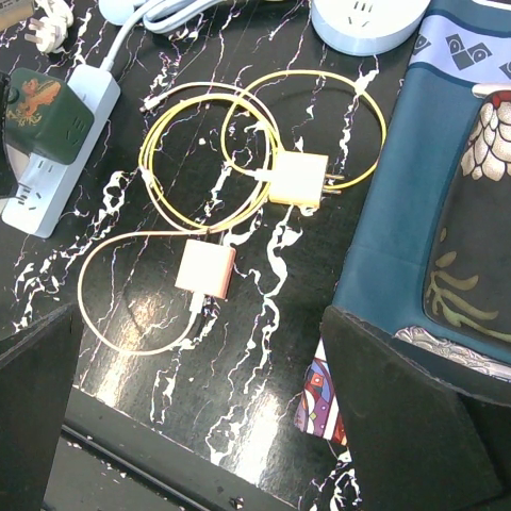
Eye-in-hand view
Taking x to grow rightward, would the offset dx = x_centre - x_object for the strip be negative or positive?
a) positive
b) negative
a)
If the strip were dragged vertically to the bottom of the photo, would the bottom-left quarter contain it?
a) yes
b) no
a)
